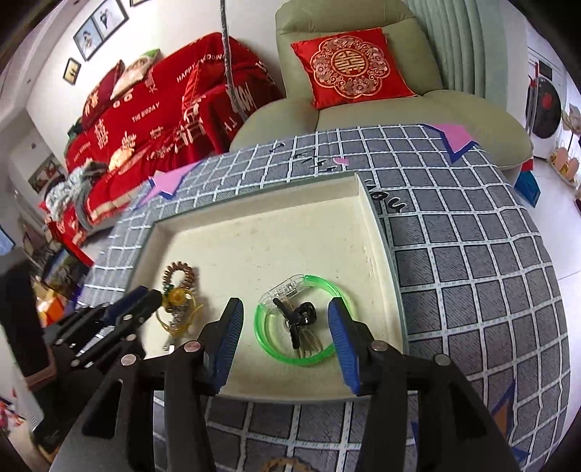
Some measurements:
The spot at pixel (331, 377) is how far from the camera in mm? Answer in JSON.
Answer: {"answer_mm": 142}
Say whether the spot at pixel (285, 341) sits closer to the lens than the spot at pixel (261, 226) does. Answer in JSON.
Answer: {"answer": true}
Can you tell me whether the spot at pixel (452, 318) or the spot at pixel (410, 116) is closer to the camera? Answer in JSON.
Answer: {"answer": "spot at pixel (452, 318)"}
Measure the straight-line distance from the spot at pixel (279, 254) to the spot at pixel (261, 226). In mm, please. Answer in JSON.
Answer: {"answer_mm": 48}
How far is the spot at pixel (139, 325) from where the picture was taken in mm? Answer in JSON.
Answer: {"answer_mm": 140}
Calculate the distance from the spot at pixel (285, 341) to the spot at pixel (410, 116). In mm, please. Answer in JSON.
Answer: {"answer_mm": 680}
What's the range from the camera to the spot at pixel (279, 254) in mm? Answer in JSON.
Answer: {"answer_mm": 222}
